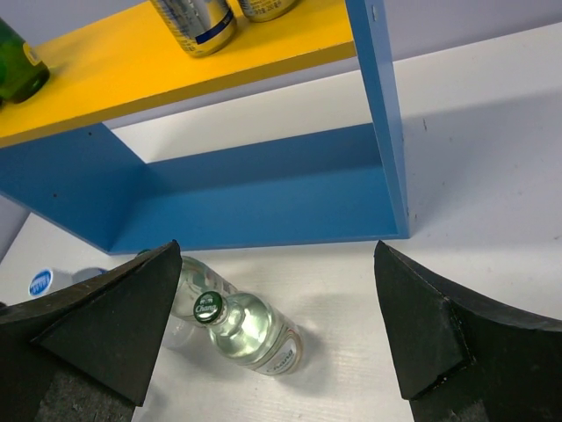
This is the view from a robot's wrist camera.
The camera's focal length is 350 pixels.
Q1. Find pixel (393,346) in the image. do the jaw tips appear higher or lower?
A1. The jaw tips are higher in the image.

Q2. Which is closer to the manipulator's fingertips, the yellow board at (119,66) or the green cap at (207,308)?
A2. My pick is the green cap.

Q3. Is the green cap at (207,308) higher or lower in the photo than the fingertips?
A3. In the photo, the green cap at (207,308) appears lower than the fingertips.

